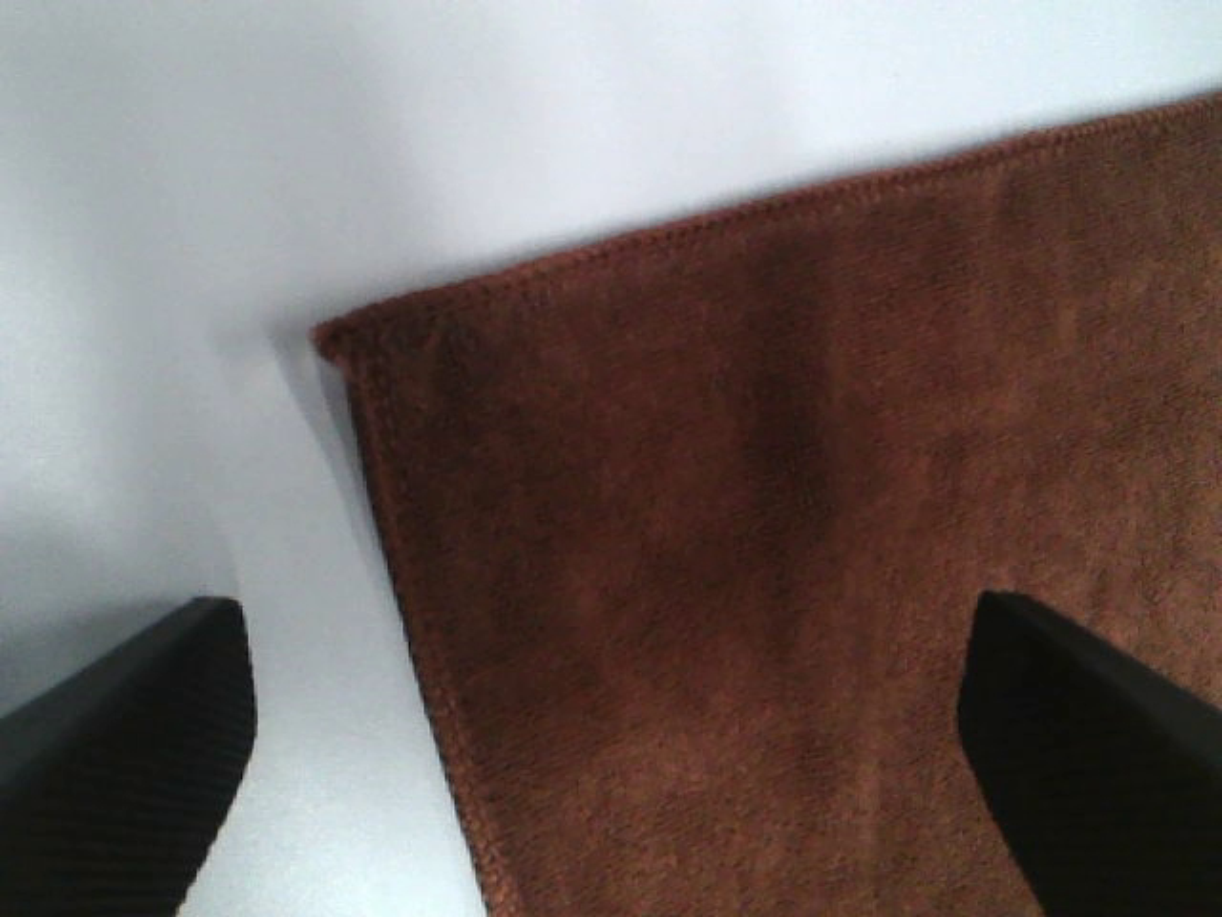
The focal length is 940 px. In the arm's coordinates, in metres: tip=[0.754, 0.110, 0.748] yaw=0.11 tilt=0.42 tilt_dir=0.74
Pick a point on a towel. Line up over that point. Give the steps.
Towel: pixel (800, 574)
Spot straight below the gripper: (549, 606)
Offset right in the picture ≈ 0.045 m
Offset up in the picture ≈ 0.001 m
Picture right, in the arm's axes = (cos(yaw), sin(yaw)) = (cos(0.11), sin(0.11)) = (0.994, 0.110)
Picture up, in the arm's axes = (-sin(yaw), cos(yaw)) = (-0.110, 0.994)
Move = offset right · picture right + offset up · picture up = 0.045 · (0.994, 0.110) + 0.001 · (-0.110, 0.994) = (0.045, 0.006) m
New position = tip + move = (0.754, 0.110) + (0.045, 0.006) = (0.799, 0.116) m
Distance to move = √(0.045² + 0.006²) = 0.045 m
Lined up to begin with (within 0.02 m)? 0.045 ≥ 0.02, so no
